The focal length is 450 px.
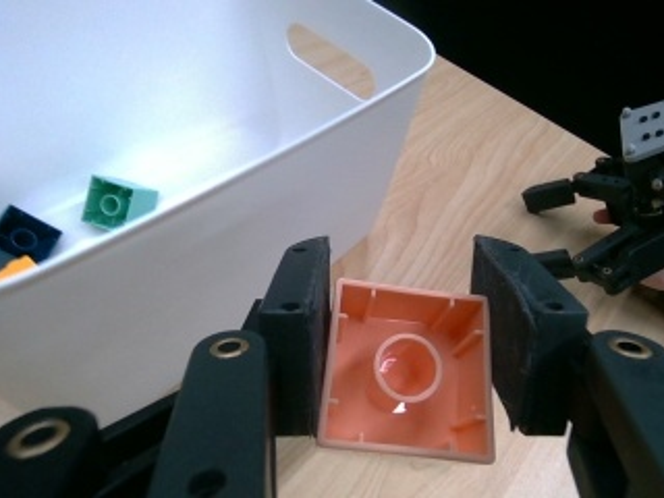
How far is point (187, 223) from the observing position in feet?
0.518

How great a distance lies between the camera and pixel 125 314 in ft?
0.555

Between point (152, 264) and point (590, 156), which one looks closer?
point (152, 264)

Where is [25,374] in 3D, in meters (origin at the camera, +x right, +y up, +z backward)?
(-0.106, -0.043, -0.161)

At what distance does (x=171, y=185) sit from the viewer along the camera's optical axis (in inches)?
13.49

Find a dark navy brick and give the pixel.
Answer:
[23, 237]

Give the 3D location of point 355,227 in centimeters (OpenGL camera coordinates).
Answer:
(1.6, 1.4, -29.8)

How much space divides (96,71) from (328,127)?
188 millimetres

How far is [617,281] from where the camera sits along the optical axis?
11.11 inches

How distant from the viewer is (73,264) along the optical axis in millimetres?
133

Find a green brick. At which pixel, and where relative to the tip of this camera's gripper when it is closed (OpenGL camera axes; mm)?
(119, 200), offset (-154, 39, -187)

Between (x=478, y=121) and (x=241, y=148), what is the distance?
0.832 ft

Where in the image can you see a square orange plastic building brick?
(407, 370)

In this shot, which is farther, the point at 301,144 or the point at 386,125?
the point at 386,125

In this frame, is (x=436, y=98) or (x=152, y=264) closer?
(x=152, y=264)

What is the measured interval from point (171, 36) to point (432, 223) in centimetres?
23.4

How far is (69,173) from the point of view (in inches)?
12.29

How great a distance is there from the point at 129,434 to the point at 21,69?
0.269m

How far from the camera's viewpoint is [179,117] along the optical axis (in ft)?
1.151

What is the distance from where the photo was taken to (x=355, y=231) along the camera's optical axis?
30.4 cm
